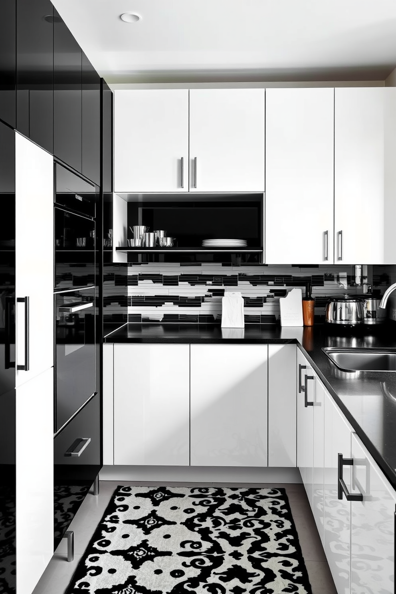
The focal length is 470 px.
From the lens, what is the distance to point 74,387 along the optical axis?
2.27 m

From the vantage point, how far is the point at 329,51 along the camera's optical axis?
2812 millimetres

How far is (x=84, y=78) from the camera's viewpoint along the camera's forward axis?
241cm

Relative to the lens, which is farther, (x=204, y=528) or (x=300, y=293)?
(x=300, y=293)

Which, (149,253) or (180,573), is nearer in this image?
(180,573)

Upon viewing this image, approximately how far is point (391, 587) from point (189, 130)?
8.47ft

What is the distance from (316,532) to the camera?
234 centimetres

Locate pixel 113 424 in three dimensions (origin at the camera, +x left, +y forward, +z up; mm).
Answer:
(502, 2838, -765)

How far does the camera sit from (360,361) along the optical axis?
2404 millimetres

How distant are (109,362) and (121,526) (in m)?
0.89

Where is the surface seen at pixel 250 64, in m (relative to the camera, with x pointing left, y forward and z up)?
(-0.33, 3.00, 1.47)

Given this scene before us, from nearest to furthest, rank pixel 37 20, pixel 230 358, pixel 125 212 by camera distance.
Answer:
pixel 37 20 < pixel 230 358 < pixel 125 212

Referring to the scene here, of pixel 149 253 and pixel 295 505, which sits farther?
pixel 149 253

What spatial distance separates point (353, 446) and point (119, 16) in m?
2.31

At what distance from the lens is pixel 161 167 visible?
296cm

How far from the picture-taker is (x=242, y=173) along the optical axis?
9.72 feet

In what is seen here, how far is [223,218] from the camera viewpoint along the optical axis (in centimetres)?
335

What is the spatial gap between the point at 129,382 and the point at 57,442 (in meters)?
0.85

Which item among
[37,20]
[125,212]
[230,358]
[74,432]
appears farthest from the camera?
[125,212]

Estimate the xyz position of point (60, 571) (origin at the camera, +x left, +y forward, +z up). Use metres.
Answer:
(0.60, 2.05, -1.18)

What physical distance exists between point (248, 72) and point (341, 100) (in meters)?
0.65

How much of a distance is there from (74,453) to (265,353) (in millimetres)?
1198

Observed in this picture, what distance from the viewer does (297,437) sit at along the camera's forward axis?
2.78 m
